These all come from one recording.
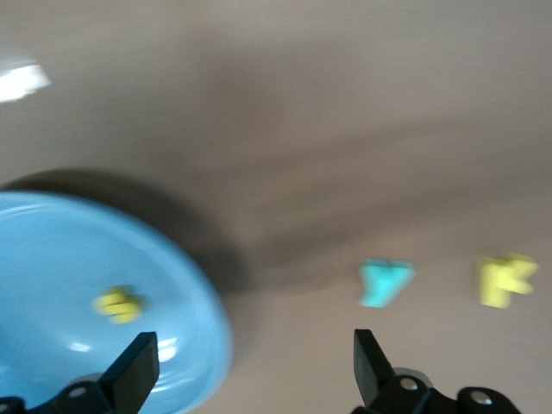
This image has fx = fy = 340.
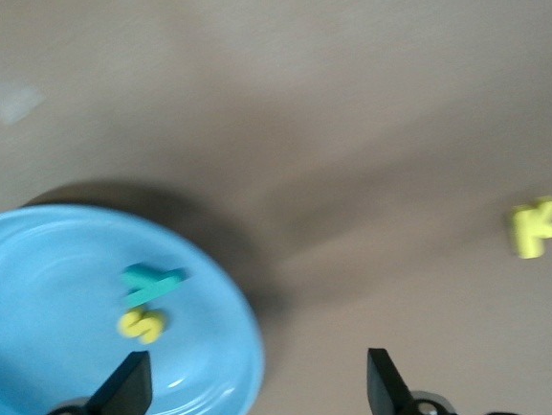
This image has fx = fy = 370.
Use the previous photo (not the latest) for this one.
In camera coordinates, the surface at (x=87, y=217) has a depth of 184 millimetres.
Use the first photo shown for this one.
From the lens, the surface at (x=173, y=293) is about 212 millimetres away.
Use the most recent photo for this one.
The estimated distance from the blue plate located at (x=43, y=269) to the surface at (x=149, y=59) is 136 millimetres.
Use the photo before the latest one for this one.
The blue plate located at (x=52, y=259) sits 204 millimetres from the camera.
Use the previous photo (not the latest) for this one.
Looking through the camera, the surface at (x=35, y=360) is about 247 millimetres away.
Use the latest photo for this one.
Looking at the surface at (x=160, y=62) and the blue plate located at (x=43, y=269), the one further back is the blue plate located at (x=43, y=269).
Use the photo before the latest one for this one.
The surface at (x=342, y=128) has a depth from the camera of 165 millimetres.
